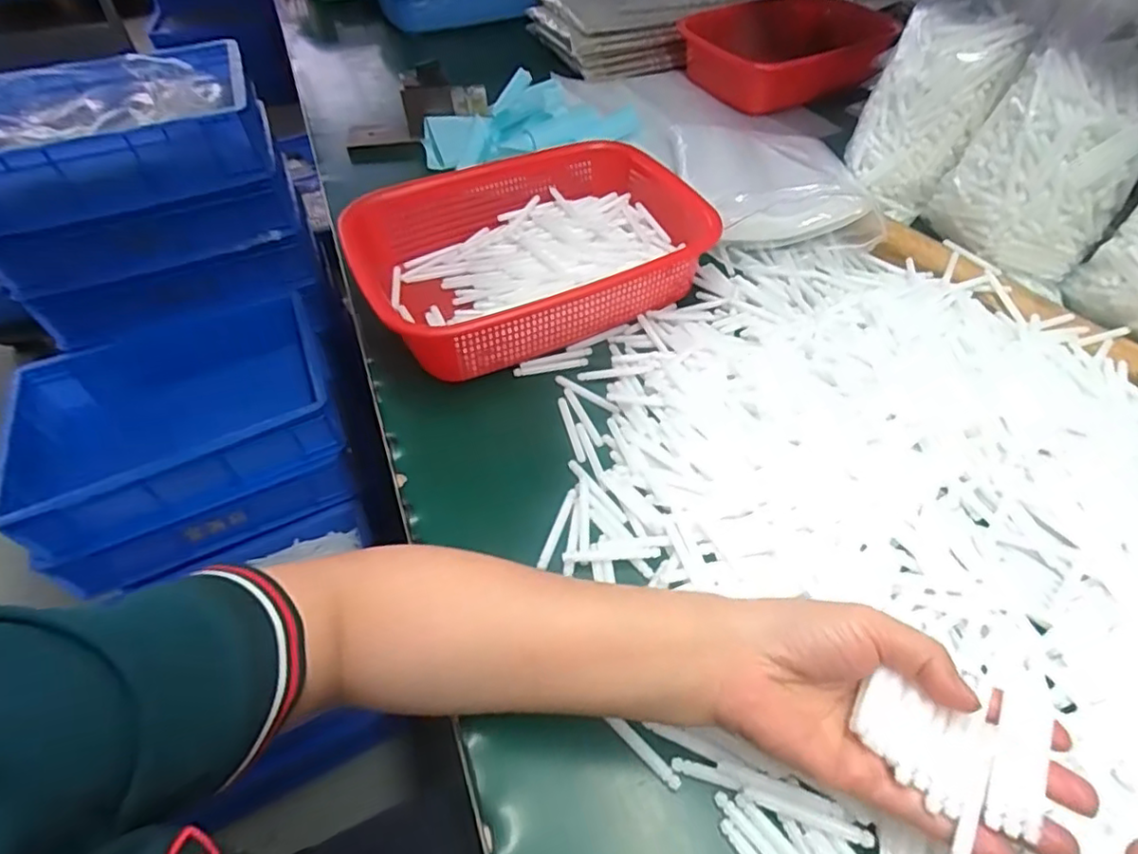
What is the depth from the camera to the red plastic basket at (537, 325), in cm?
54.3
